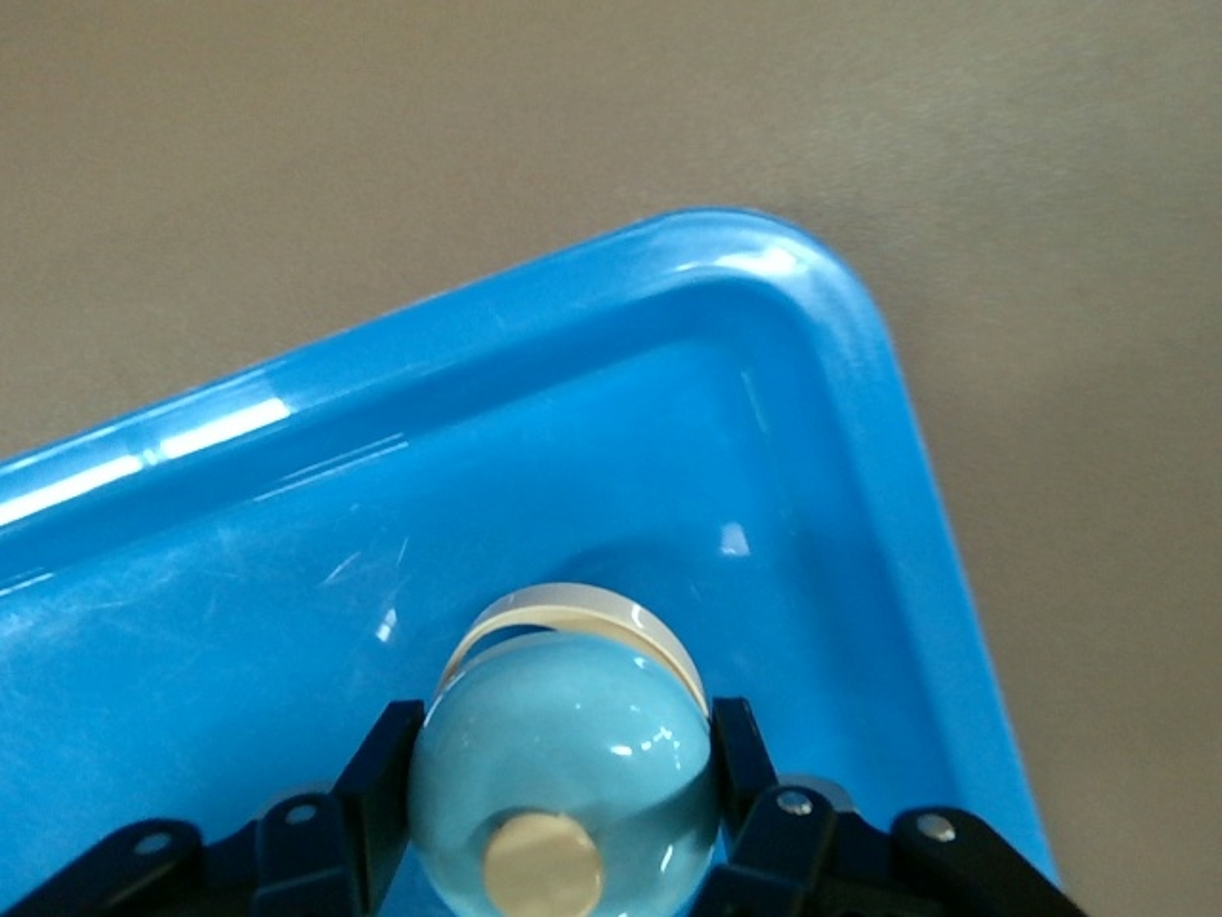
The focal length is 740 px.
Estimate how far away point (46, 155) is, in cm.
16.9
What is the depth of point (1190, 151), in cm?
17.1
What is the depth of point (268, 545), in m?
0.176
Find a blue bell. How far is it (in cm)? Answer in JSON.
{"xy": [568, 767], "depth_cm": 11.7}
